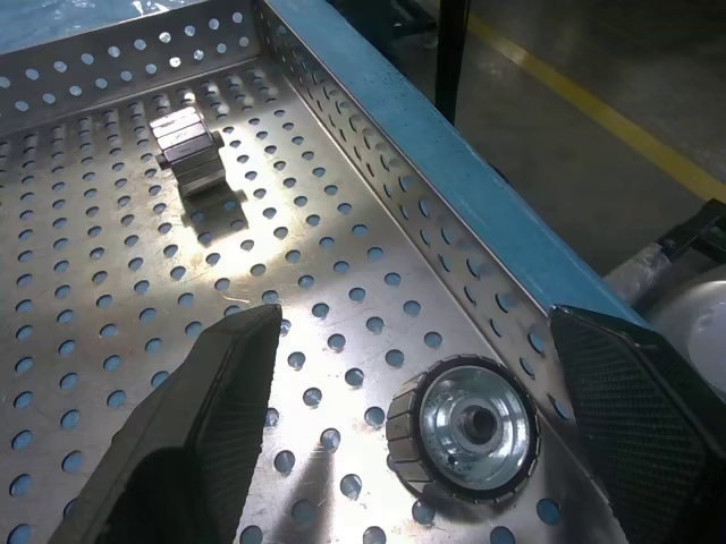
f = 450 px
1. From the camera's point of view, is the surface at column 511, row 431 or the surface at column 266, row 268 farther away?
The surface at column 266, row 268
2. What's the camera-distance offset of the surface at column 266, row 171 beyond the surface at column 49, row 443?
~7.5 centimetres
3. Between the surface at column 511, row 431 and the surface at column 266, row 268, how far is it?
~11.0 centimetres
4. What distance is the surface at column 352, row 408 from the camera at?
~14.1 centimetres
5. checking depth order, the surface at column 607, row 444 or the surface at column 298, row 508 nearer the camera?
The surface at column 607, row 444
6. So how far is the surface at column 607, row 444 from the surface at column 352, row 408?
~7.9 centimetres
7. So how far is the surface at column 49, row 443 from the surface at column 298, row 508?
~8.5 centimetres
